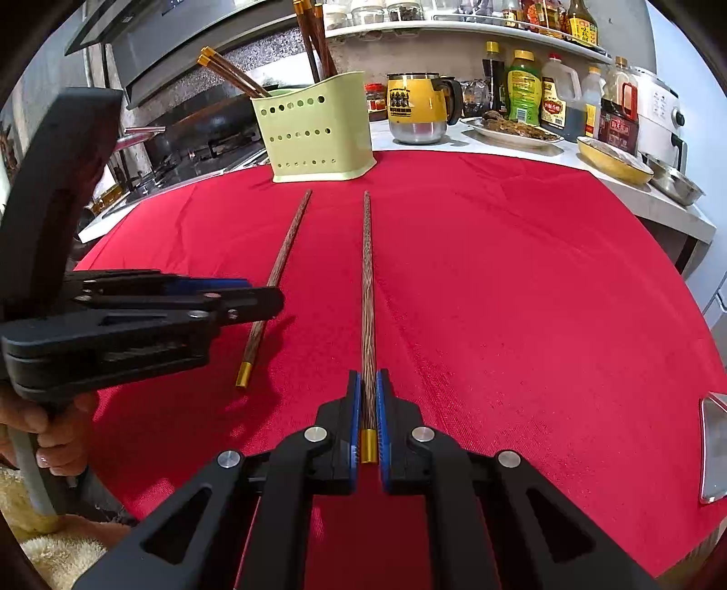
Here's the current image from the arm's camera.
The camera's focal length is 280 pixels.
> Kindly provide the distance between the red tablecloth located at (522,294) and the surface at (461,458). (Unit: centimeters) Number only.
12.8
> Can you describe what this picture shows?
A black gripper reaches over a red-covered table in a kitchen, where two brown chopsticks lie near a light green container holding more of them, with bottles and dishes on a counter behind.
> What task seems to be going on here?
Picking up chopsticks with grippers
> What distance separates the red tablecloth located at (522,294) from the camera? (Unit: centimeters) Number only.
15.8
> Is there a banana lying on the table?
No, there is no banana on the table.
